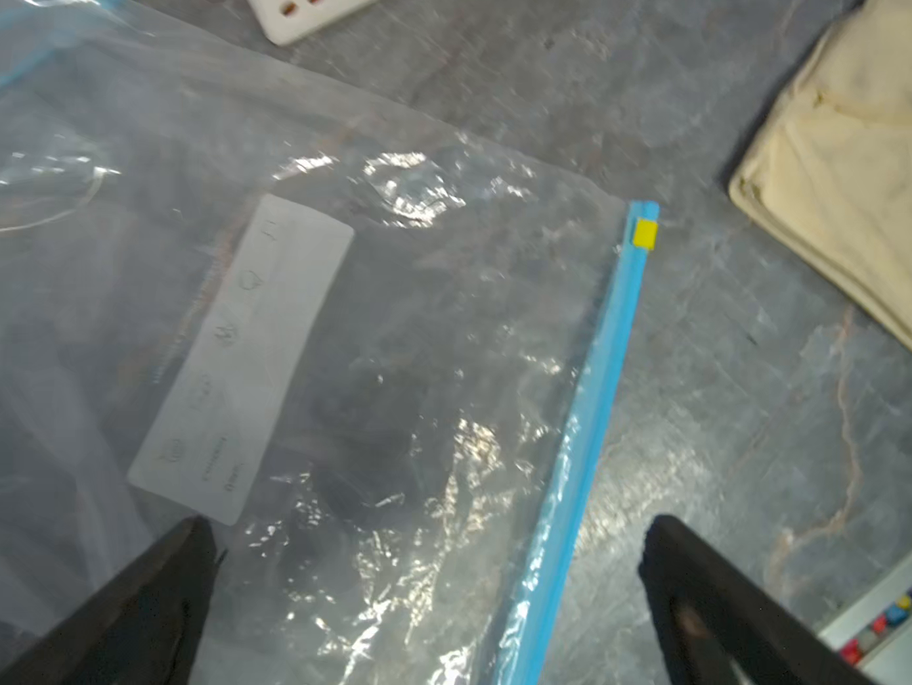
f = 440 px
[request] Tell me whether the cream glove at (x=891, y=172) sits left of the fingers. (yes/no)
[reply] no
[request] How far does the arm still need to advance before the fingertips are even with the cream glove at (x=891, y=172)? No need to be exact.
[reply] ~17 cm
